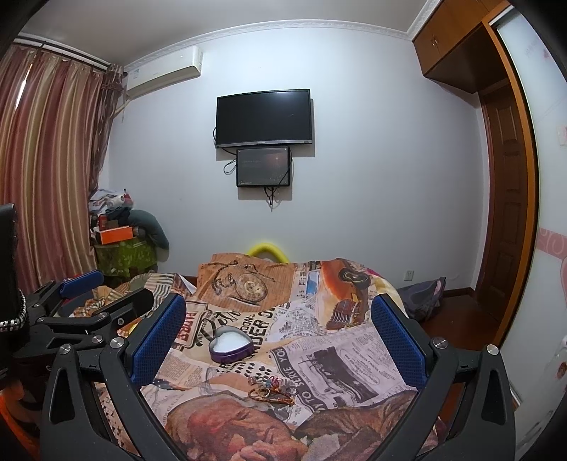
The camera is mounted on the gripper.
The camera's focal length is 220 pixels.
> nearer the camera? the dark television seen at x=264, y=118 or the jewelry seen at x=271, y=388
jewelry
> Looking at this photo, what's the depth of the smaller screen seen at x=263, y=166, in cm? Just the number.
151.9
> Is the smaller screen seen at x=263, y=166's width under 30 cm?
nope
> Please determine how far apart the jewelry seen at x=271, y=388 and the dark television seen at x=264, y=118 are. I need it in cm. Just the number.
160.1
